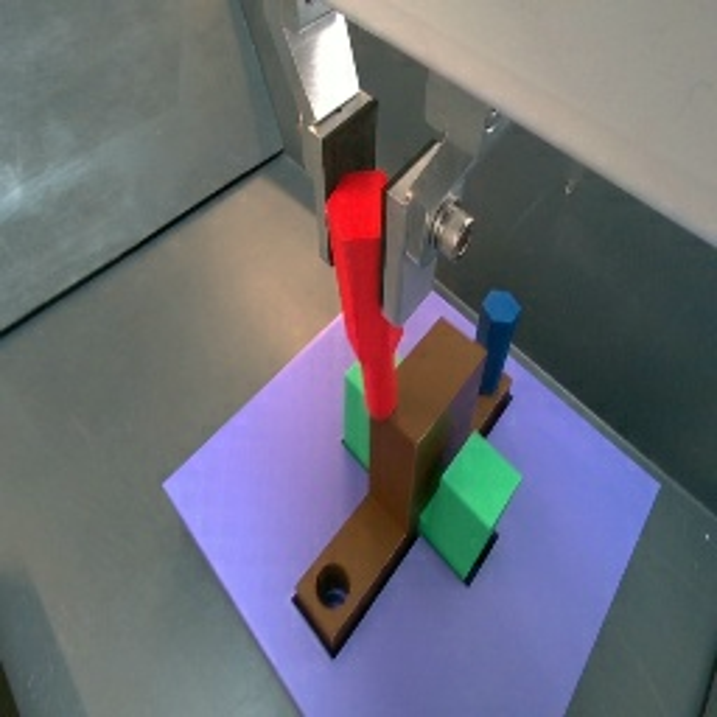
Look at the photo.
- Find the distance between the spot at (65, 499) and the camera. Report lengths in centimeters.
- 32.5 cm
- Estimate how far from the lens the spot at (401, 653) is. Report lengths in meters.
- 0.233 m
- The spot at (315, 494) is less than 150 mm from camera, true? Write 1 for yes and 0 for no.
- 0
